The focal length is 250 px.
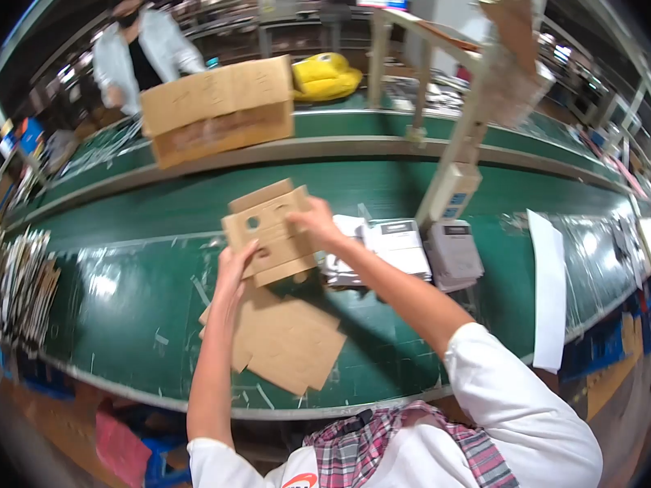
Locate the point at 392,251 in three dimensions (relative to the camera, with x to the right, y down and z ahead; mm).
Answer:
(133, 15, 483)

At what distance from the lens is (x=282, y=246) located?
446 millimetres

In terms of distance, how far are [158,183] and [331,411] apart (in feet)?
2.378

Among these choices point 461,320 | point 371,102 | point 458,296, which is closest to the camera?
point 461,320

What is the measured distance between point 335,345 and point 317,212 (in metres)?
0.247

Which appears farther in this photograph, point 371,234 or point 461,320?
point 371,234

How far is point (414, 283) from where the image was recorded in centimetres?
33.3

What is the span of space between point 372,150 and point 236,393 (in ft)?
2.224

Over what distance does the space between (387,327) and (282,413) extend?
0.268m

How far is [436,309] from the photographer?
312 mm

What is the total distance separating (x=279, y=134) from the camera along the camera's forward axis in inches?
24.44

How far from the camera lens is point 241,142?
0.590 m

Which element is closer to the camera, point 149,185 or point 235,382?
point 235,382

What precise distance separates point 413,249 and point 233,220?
35.4 centimetres

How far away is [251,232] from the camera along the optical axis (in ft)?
1.453

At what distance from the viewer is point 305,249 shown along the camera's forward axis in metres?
0.449

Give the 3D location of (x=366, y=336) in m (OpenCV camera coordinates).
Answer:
(0.079, 0.179, 0.460)

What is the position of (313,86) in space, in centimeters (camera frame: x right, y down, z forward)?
(-4.3, -54.3, 73.8)

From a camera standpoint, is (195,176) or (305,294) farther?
(195,176)

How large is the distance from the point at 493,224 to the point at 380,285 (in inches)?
17.85

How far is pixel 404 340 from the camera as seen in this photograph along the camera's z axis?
449 millimetres

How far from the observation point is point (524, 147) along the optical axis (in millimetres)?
492

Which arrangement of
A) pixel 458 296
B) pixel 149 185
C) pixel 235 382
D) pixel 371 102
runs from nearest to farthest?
1. pixel 235 382
2. pixel 458 296
3. pixel 149 185
4. pixel 371 102
